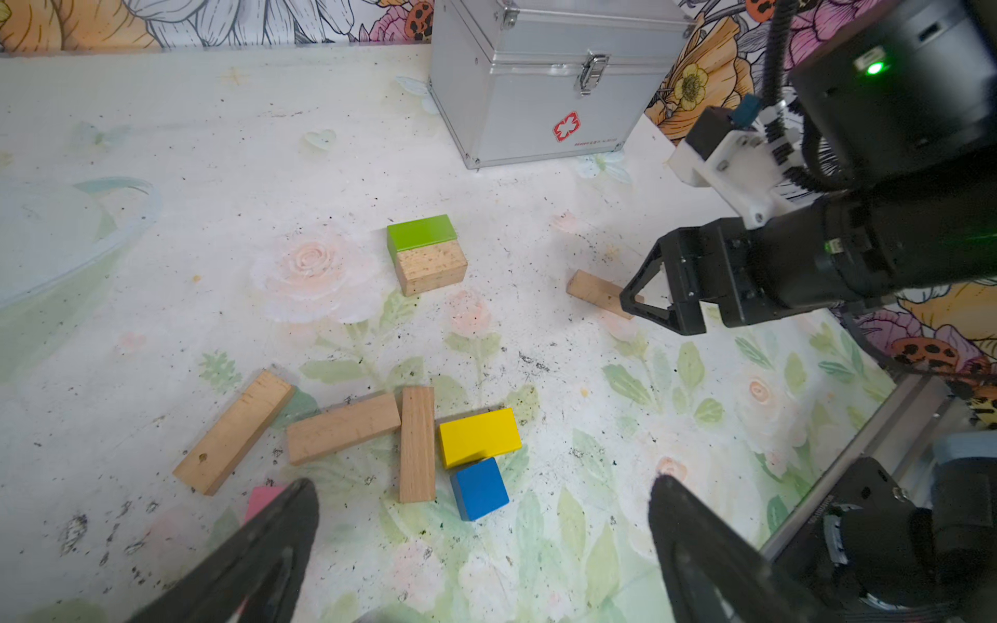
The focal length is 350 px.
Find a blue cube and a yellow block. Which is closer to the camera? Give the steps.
Blue cube: pixel (479, 487), depth ≈ 23.9 cm
Yellow block: pixel (475, 437), depth ≈ 26.7 cm
Comparison: 23.9 < 26.7
Closer to the camera: blue cube
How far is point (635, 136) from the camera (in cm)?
55.2
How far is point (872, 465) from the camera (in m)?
0.348
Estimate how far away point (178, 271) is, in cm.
29.2
